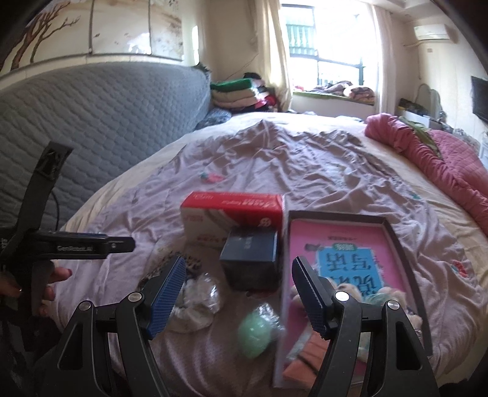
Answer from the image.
Seen from the camera, the red-and-white carton lies at a depth of 30.0 cm.
To fit around the black box, the fingers should spread 7.6 cm.
The black box is at a depth of 23.7 cm.
The green soft ball sits 17.7 cm from the camera.
